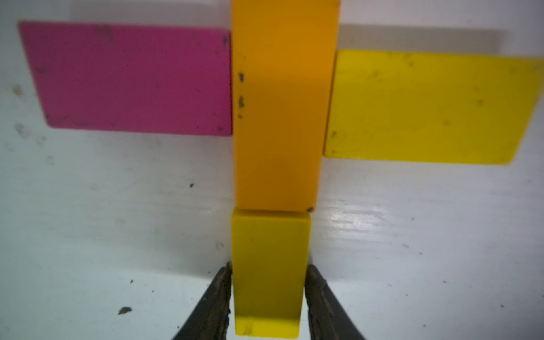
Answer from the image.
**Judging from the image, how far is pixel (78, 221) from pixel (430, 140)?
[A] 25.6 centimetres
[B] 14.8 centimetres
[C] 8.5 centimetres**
[B]

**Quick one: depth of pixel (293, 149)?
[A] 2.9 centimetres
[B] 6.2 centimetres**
[B]

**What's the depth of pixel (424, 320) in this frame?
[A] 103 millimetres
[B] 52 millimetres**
[A]

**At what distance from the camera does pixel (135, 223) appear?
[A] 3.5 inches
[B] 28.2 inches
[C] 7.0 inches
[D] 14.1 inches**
[A]

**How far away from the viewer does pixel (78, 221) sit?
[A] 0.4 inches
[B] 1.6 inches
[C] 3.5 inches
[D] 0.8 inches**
[C]

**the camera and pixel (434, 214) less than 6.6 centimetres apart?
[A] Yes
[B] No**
[B]

